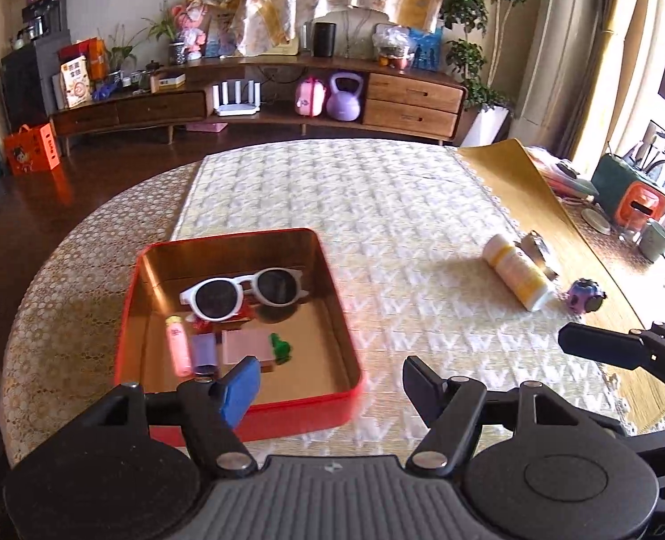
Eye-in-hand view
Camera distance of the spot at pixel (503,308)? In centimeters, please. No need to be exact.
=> 36 centimeters
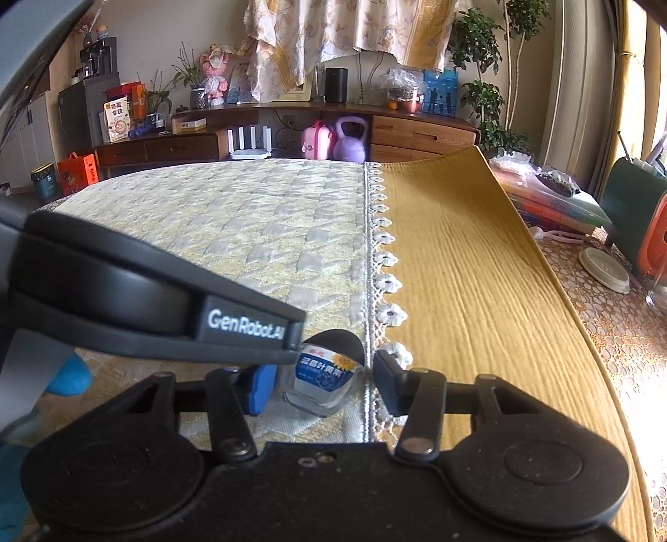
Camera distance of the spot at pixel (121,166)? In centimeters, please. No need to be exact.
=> 172 centimeters
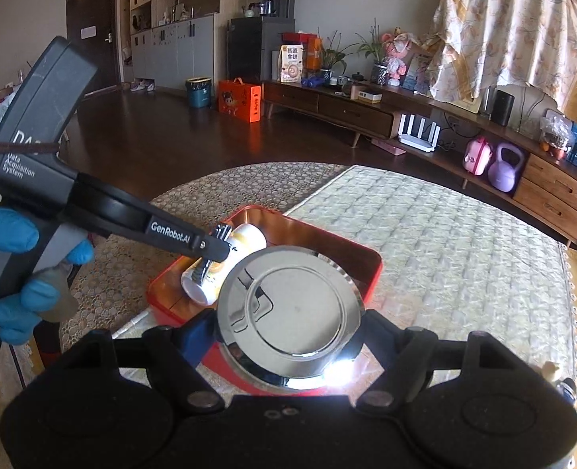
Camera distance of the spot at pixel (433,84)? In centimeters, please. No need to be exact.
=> 151 centimeters
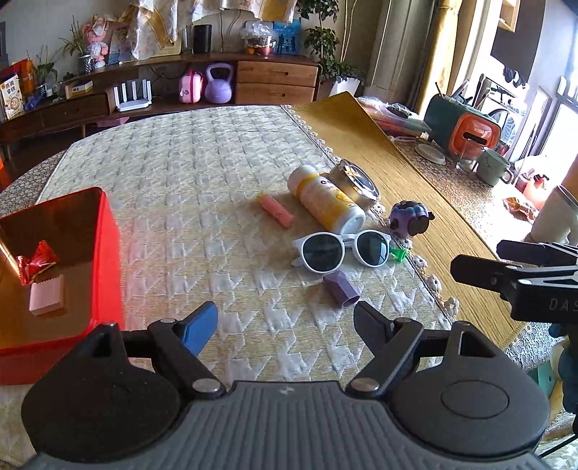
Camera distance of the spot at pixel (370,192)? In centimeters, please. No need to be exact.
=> 33 centimeters
